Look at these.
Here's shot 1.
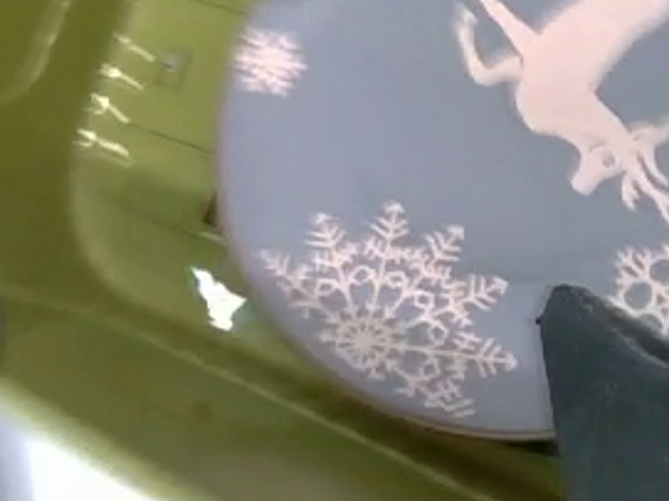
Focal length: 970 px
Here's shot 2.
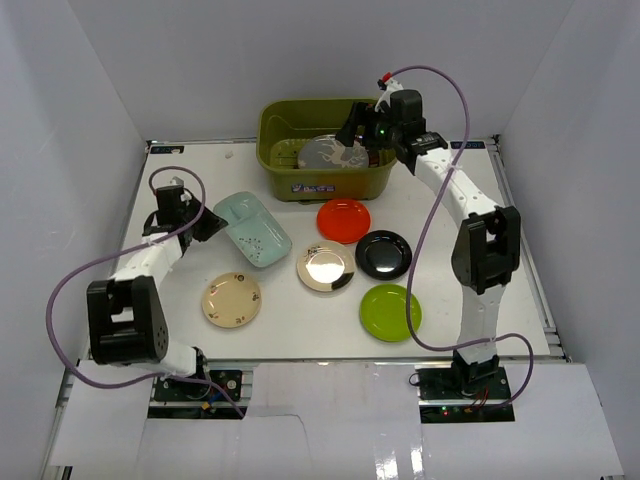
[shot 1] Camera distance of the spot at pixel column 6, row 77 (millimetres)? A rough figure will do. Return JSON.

{"estimate_mm": 384}

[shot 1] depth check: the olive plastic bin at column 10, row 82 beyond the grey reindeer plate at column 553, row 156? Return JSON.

{"estimate": true}

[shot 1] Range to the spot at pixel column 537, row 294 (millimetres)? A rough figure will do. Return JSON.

{"estimate_mm": 298}

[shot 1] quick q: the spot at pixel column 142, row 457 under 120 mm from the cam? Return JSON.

{"estimate": false}

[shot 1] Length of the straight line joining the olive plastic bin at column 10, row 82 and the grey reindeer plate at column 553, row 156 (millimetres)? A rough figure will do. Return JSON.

{"estimate_mm": 221}

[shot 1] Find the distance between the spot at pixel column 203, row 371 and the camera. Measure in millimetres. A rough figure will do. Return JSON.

{"estimate_mm": 343}

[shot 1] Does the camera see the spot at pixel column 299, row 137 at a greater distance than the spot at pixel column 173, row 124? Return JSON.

{"estimate": false}

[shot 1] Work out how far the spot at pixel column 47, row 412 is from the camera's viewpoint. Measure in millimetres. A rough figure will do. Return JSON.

{"estimate_mm": 238}

